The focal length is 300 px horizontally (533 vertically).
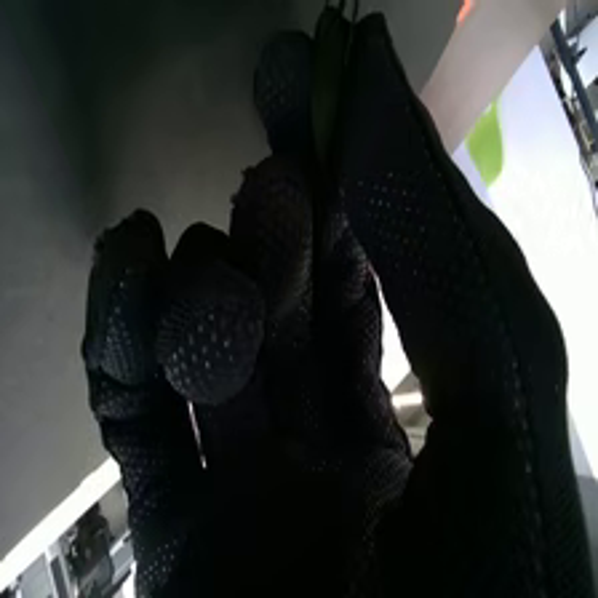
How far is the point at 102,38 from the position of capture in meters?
0.088

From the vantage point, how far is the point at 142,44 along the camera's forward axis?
0.095 meters

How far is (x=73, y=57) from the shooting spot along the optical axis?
87mm

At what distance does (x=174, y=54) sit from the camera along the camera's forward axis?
10.3 centimetres

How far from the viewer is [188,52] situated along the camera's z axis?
10.5cm

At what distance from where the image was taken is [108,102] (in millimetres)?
100

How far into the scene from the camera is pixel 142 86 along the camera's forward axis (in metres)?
0.103

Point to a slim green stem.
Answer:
(327, 86)

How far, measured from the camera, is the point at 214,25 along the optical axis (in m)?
0.105
